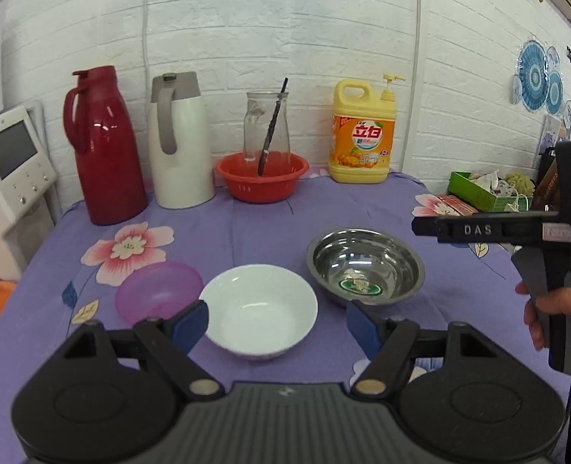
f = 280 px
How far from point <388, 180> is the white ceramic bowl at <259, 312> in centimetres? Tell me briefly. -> That's roughly 51.5 cm.
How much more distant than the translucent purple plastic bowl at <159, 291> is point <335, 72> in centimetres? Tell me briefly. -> I'd say 27.5 cm.
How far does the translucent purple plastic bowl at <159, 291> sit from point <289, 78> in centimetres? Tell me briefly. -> Straight line: 52.3 cm.
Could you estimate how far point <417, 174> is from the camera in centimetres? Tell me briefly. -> It's 79.9 cm away.
